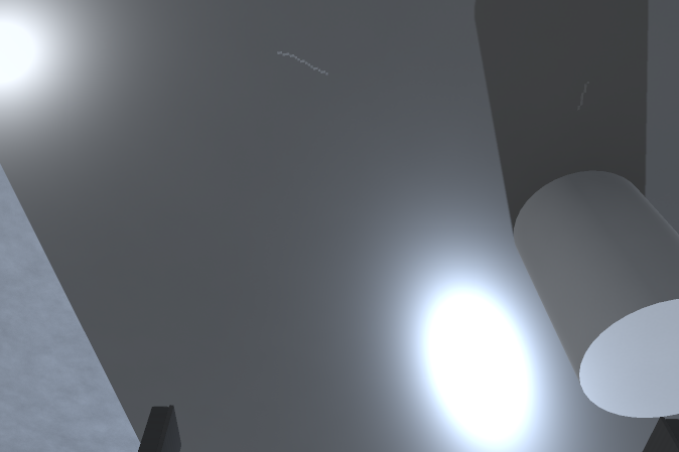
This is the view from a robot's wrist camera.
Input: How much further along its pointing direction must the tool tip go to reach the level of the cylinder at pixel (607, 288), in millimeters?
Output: 34 mm
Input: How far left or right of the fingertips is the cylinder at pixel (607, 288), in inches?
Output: 2.2 in to the right
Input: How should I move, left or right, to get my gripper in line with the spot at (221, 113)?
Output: left
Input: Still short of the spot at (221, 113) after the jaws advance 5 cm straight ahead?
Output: yes
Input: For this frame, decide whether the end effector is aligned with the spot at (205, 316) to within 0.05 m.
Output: no
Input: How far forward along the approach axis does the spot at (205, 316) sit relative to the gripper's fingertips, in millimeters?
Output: 85 mm
